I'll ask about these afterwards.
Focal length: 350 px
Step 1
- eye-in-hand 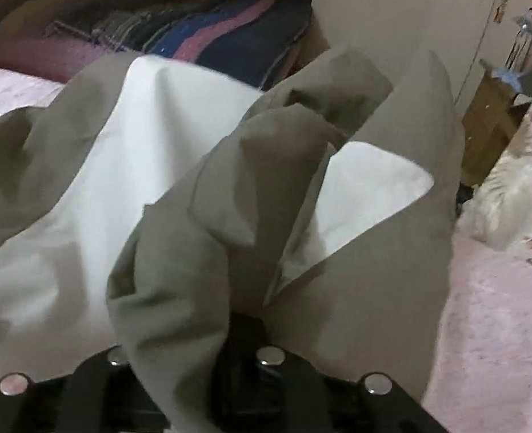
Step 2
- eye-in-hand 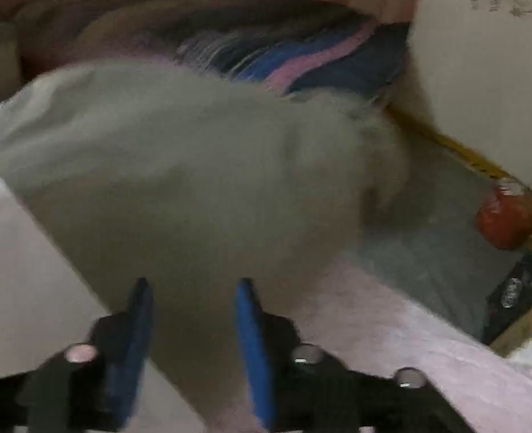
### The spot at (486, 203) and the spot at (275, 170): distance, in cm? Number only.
183.1

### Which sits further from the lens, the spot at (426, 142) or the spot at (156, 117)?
spot at (426, 142)

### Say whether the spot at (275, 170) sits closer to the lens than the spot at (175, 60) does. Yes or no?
yes

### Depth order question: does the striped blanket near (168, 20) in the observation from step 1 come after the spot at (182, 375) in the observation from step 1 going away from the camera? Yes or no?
yes

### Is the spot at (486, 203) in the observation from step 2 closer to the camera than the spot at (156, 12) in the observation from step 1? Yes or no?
no

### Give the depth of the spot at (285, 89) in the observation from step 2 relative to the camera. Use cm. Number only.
103.8

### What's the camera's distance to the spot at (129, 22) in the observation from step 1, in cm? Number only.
110.5

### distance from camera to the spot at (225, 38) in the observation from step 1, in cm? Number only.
117.1

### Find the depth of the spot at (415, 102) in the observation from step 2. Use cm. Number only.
209.8

